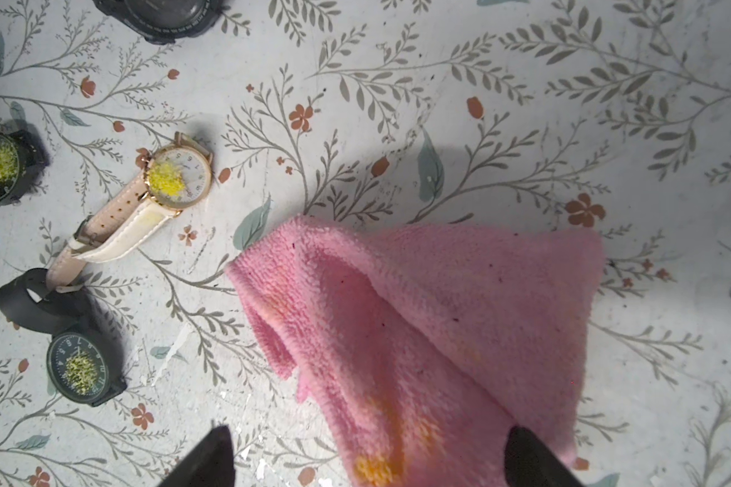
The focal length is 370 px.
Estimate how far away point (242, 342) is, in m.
0.20
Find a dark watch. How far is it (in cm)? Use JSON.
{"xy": [82, 353], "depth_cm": 20.8}
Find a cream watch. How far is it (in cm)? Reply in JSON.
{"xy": [174, 182], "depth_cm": 18.7}
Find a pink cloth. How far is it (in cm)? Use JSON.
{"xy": [349, 302], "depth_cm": 13.0}
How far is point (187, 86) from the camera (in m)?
0.21
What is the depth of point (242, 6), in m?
0.20
